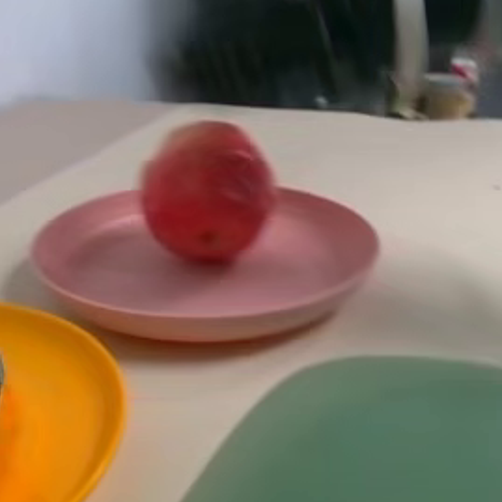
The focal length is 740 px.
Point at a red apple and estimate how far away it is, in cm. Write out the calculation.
Position in the image: (209, 191)
Edges: (166, 250), (248, 137)
Apparent span = √((248 - 166)² + (250 - 137)²) = 140 px
Physical span ≈ 7.7 cm
Distance = focal length · physical span / apparent span = 740 · 7.7 / 140 = 40.7 cm
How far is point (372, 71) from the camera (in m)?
0.31
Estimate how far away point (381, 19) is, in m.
0.30
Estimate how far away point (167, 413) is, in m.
0.31
